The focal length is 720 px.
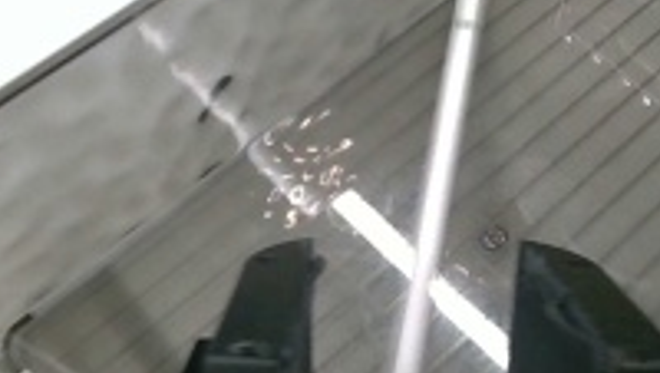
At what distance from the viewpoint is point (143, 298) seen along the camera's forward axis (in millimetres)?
211

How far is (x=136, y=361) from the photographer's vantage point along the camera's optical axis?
20.3cm

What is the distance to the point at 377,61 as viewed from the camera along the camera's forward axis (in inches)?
9.51

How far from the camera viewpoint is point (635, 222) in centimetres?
20.8

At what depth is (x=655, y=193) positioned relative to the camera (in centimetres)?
21.2

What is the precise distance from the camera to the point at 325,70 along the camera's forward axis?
232 millimetres

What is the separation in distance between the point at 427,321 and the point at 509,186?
0.163ft

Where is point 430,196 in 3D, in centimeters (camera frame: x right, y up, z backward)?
(3.0, -0.3, -21.7)

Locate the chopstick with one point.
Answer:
[453,80]

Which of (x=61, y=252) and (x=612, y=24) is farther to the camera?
(x=612, y=24)

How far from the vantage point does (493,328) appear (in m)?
0.197

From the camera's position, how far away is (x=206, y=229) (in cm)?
21.9

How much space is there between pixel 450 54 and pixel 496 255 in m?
0.072

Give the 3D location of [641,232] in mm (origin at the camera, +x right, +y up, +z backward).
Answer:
(91, -14, -206)

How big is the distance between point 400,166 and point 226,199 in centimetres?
5.5

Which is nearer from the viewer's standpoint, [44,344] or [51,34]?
[44,344]
